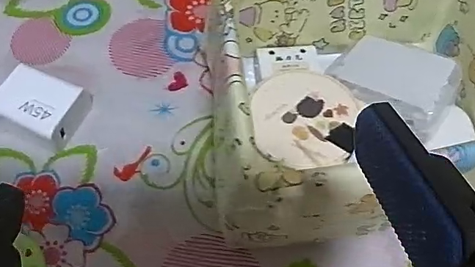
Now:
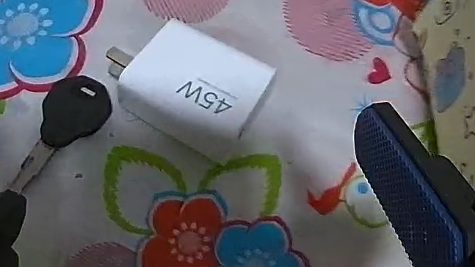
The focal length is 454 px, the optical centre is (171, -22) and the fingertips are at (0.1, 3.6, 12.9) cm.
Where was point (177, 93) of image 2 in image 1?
[18, 109]
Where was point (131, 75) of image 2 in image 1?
out of view
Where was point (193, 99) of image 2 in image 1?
[28, 112]
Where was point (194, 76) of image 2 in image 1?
[30, 98]
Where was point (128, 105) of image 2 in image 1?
out of view
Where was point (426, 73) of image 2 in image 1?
[213, 79]
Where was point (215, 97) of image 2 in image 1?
[41, 110]
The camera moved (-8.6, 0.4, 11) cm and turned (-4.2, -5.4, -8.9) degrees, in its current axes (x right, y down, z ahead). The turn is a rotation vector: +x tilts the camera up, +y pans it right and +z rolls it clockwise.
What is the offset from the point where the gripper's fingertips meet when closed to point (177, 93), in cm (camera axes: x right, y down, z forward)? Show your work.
Match in image 1: (18, 109)
Lens distortion: too large to triangulate
Depth ≈ 18.1 cm
Right of the camera = (x − centre x) × depth ÷ focal length = (177 − 171) × 18.1 ÷ 454 = 0.2 cm
Down from the camera = (y − centre y) × depth ÷ focal length = (93 − (-22)) × 18.1 ÷ 454 = 4.6 cm
From the fingertips = (right, down, depth) − fingertips = (0.2, 4.6, 18.1) − (0.1, 3.6, 12.9) = (0.1, 1.0, 5.2) cm
Between the fingers? no
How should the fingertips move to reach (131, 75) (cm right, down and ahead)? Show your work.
Match in image 1: out of view, so can't triangulate
Depth ≈ 18.7 cm
Right of the camera = (x − centre x) × depth ÷ focal length = (131 − 171) × 18.7 ÷ 454 = -1.6 cm
Down from the camera = (y − centre y) × depth ÷ focal length = (75 − (-22)) × 18.7 ÷ 454 = 4.0 cm
From the fingertips = (right, down, depth) − fingertips = (-1.6, 4.0, 18.7) − (0.1, 3.6, 12.9) = (-1.7, 0.4, 5.8) cm
Between the fingers? no
